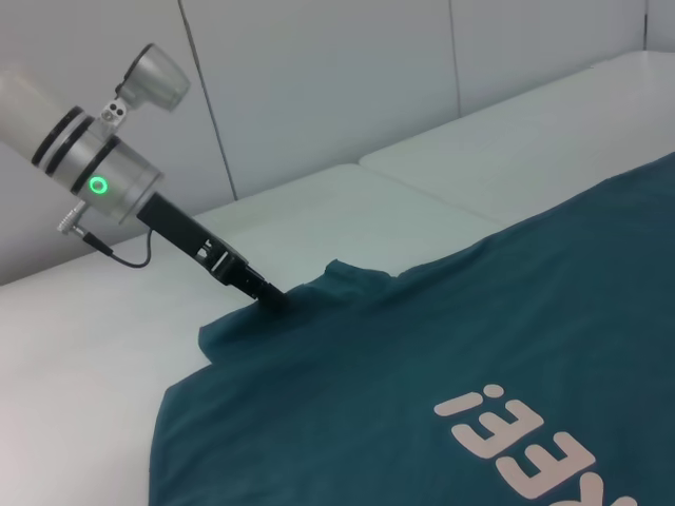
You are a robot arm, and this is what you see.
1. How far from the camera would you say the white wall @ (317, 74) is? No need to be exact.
Approximately 89 cm.
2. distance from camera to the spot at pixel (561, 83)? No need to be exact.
Approximately 106 cm.
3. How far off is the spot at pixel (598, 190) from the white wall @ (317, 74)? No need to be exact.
Approximately 41 cm.
